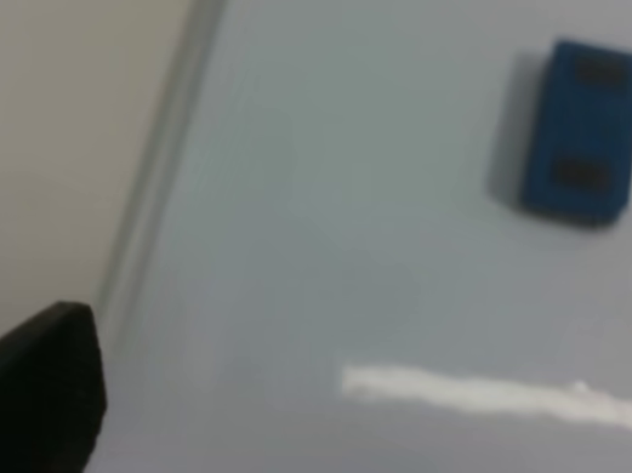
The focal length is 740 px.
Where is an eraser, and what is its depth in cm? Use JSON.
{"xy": [587, 132], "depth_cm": 41.8}
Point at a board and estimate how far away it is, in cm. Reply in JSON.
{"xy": [354, 255], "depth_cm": 42.1}
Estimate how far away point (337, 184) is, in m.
0.44
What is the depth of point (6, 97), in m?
0.47
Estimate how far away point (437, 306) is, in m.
0.41
